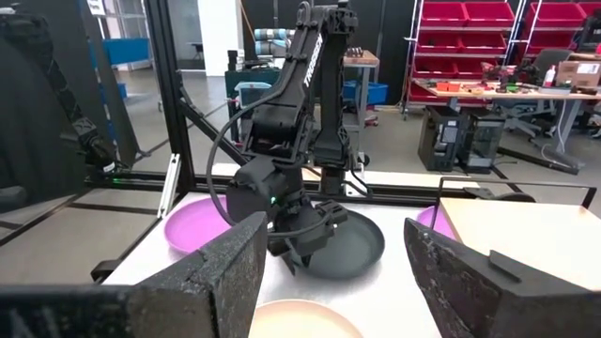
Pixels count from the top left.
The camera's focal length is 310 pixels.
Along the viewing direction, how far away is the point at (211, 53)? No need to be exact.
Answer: About 15 feet
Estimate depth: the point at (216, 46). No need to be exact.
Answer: About 15 feet
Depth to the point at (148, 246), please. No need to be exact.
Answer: About 2 feet
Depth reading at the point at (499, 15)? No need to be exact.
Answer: About 11 feet
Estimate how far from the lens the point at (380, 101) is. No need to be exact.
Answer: About 12 feet
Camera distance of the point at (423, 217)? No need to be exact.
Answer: About 2 feet
